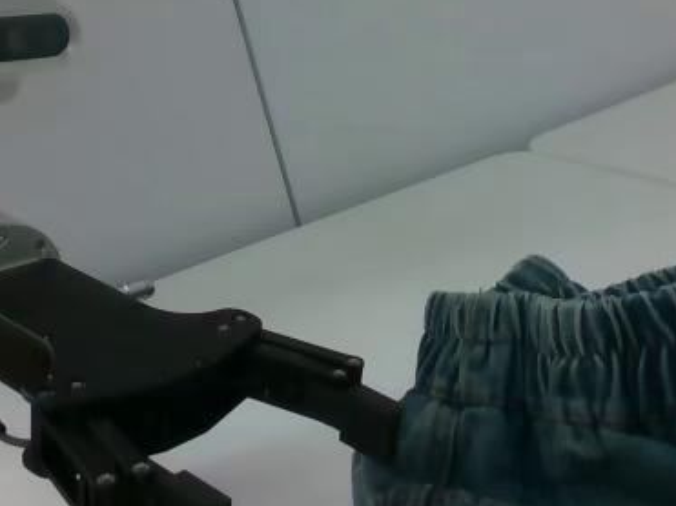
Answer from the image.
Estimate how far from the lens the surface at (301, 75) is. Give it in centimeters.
about 84.4 cm
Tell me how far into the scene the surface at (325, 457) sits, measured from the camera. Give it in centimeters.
about 51.8 cm
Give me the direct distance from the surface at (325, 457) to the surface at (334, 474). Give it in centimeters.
about 1.7 cm
